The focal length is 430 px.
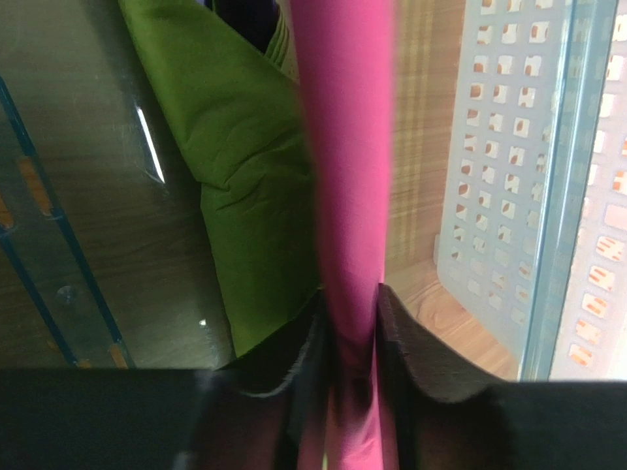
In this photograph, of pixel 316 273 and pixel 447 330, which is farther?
pixel 447 330

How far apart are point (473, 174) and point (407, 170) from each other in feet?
0.094

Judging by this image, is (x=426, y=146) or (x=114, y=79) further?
(x=426, y=146)

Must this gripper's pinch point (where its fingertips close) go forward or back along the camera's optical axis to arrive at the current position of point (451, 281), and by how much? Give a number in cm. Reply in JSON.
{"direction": "forward", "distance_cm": 5.5}

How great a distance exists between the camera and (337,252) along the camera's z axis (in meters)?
0.113

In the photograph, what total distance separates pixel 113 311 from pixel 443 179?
5.96 inches

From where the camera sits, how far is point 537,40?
0.135m

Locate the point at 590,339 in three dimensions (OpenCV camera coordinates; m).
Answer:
(0.087, 0.033, 0.124)

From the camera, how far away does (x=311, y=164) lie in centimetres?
11.0

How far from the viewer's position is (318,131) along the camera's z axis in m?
0.101

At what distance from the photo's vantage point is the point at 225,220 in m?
0.119

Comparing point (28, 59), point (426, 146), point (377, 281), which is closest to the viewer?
point (28, 59)

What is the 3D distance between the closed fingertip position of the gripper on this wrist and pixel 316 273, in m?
0.020

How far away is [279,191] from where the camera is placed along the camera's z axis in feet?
0.393

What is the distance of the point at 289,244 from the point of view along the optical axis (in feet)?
0.419

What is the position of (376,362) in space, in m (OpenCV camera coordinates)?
(0.019, 0.037, 0.122)

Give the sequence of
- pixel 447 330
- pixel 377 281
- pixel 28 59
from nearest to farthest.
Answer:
pixel 28 59 < pixel 377 281 < pixel 447 330

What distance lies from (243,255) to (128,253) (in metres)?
0.031

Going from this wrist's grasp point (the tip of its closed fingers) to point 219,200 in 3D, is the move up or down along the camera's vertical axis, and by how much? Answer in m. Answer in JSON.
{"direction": "up", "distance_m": 0.029}

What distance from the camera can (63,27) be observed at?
99mm

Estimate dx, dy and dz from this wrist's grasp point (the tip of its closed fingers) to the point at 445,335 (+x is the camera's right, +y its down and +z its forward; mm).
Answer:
(68, 43, 110)

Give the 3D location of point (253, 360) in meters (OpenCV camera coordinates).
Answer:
(-0.011, 0.024, 0.081)

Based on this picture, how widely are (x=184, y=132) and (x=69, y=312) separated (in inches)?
2.16

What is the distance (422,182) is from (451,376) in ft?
0.456

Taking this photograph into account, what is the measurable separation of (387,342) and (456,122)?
0.426 ft

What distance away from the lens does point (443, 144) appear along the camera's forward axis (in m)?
0.195
